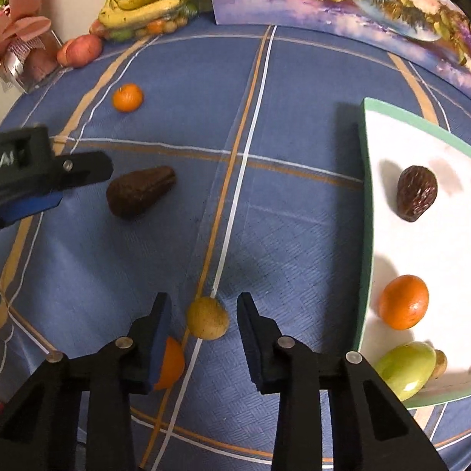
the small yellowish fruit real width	25 mm.
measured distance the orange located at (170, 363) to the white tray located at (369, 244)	136 mm.
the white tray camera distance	111 mm.
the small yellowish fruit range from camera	126 mm.
